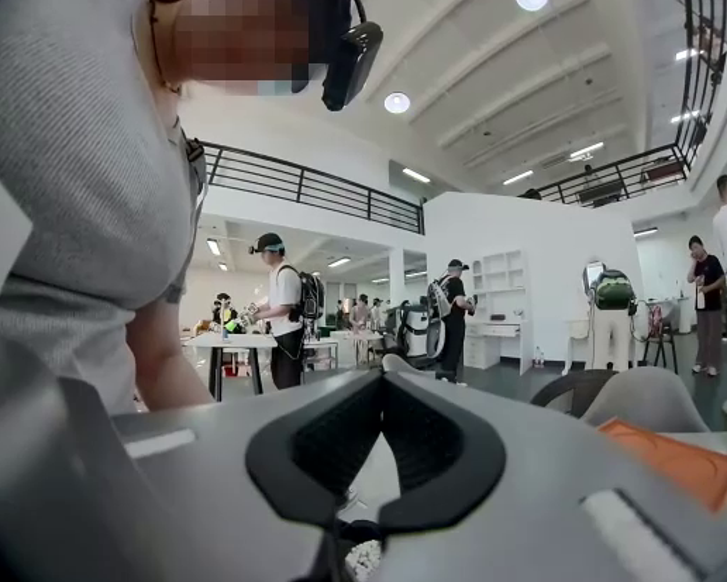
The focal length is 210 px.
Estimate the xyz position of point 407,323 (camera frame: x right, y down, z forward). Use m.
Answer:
(0.680, 0.510, 3.236)

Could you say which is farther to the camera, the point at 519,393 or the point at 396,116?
the point at 396,116

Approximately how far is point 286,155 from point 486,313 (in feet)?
15.45

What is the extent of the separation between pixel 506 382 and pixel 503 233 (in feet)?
7.84

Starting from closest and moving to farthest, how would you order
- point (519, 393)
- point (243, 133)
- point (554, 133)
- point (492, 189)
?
1. point (519, 393)
2. point (243, 133)
3. point (554, 133)
4. point (492, 189)

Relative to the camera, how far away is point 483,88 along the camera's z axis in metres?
3.24

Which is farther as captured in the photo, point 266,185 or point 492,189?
point 492,189

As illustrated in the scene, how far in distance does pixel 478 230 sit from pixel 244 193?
410.0 centimetres

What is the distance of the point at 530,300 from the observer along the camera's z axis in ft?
8.98

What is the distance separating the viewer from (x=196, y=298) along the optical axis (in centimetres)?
539.9

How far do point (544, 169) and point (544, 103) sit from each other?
266.8 cm

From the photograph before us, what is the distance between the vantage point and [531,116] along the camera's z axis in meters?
3.45

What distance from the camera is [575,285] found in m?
2.17

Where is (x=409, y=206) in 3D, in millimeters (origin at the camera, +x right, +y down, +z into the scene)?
(1103, -2064, 4826)

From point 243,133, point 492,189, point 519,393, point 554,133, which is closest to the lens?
point 519,393

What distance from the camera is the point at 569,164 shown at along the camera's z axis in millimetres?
4216

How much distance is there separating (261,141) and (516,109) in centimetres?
617.3

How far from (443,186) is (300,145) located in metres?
4.66

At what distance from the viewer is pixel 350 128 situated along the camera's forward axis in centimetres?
420.0

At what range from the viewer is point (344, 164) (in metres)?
4.09

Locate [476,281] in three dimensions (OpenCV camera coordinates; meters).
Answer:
(2.053, -0.148, 3.525)

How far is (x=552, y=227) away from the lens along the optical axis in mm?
2374
